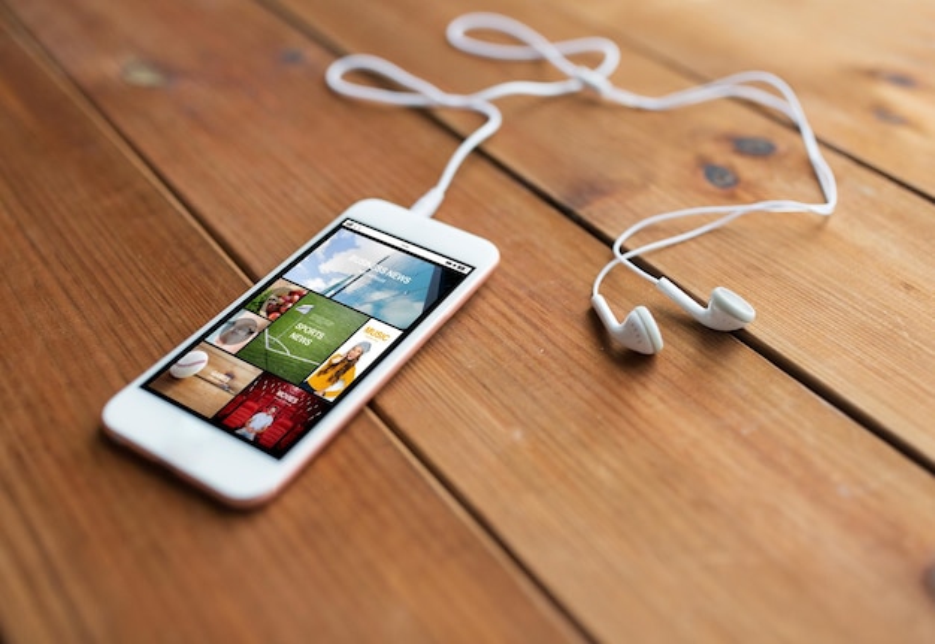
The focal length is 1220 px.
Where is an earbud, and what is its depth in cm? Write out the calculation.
Position in the image: (716, 308)
Edges: (656, 286), (752, 320)
Span in pixels = sqrt((752 - 656)**2 + (320 - 286)**2) = 102 px
True span ~ 3.5 cm
Depth = focal length * true span / span in pixels = 1220 * 3.5 / 102 = 41.9 cm
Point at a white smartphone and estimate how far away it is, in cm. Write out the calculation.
Position in the image: (300, 351)
Edges: (154, 459), (465, 232)
Span in pixels = sqrt((465 - 154)**2 + (459 - 232)**2) = 385 px
True span ~ 13.0 cm
Depth = focal length * true span / span in pixels = 1220 * 13.0 / 385 = 41.2 cm
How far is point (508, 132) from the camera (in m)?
0.528
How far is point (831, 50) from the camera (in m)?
0.585
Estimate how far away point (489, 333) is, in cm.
43.0
